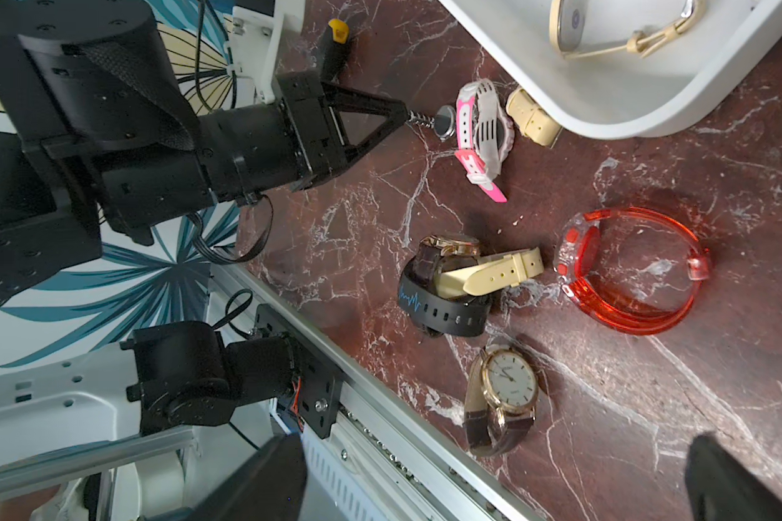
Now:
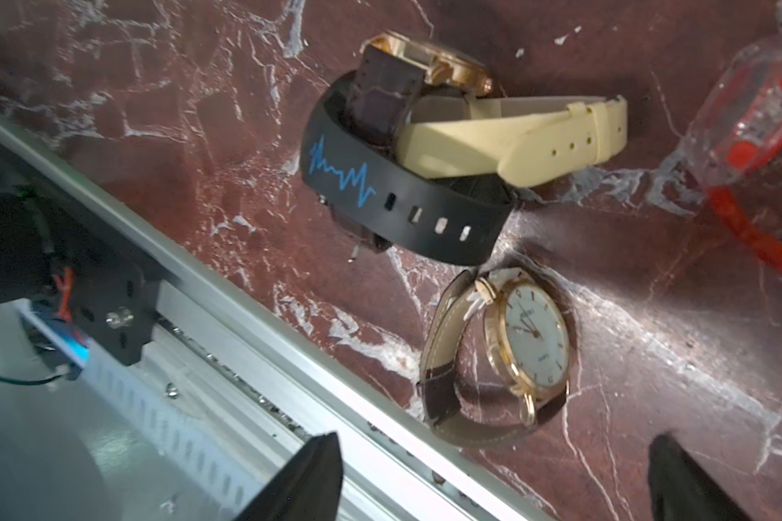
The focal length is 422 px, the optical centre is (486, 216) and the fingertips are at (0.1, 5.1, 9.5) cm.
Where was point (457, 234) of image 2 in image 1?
[466, 322]
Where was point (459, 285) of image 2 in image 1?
[478, 358]
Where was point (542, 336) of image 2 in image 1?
[516, 381]
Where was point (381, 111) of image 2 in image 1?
[424, 269]
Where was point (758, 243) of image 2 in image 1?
[597, 313]
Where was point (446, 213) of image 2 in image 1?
[459, 313]
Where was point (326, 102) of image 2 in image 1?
[405, 269]
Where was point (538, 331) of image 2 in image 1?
[513, 378]
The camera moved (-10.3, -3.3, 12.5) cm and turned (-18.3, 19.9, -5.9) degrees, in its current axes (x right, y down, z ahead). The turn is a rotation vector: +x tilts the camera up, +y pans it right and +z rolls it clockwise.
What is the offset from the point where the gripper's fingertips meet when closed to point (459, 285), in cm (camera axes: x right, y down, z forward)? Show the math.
Same point in image 1: (478, 358)
Lens distortion: small
With the camera's turn undone = (478, 358) rotated by (18.3, -19.9, 5.9) degrees = (320, 213)
Parallax in x = 320 - 459 = -139 px
Pixels from centre = 320 - 486 = -166 px
Depth = (focal length * move right - pixels from centre * move ahead) / parallax = (422 * (-10.3) - (-166) * 12.5) / (-139) = (-4346.6 - (-2075)) / (-139) = -2271.6 / (-139) = 16.3 cm
Right of the camera ≈ -1.0 cm
Down from the camera ≈ 2.5 cm
From the fingertips = (right, down, depth) - fingertips = (-1.0, 2.5, 16.3) - (0.1, 5.1, 9.5) = (-1.1, -2.6, 6.8) cm
Would closing now pinch that exact spot? no
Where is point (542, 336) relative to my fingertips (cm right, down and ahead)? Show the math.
Same point in image 1: (516, 381)
Lens distortion: small
With the camera's turn undone = (516, 381) rotated by (18.3, -19.9, 5.9) degrees = (358, 236)
Parallax in x = 358 - 542 = -184 px
Pixels from centre = 358 - 486 = -128 px
Depth = (focal length * move right - pixels from centre * move ahead) / parallax = (422 * (-10.3) - (-128) * 12.5) / (-184) = (-4346.6 - (-1600)) / (-184) = -2746.6 / (-184) = 14.9 cm
Right of the camera ≈ 2.0 cm
Down from the camera ≈ 4.0 cm
From the fingertips = (right, down, depth) - fingertips = (2.0, 4.0, 14.9) - (0.1, 5.1, 9.5) = (1.9, -1.1, 5.4) cm
Would closing now pinch that exact spot? no
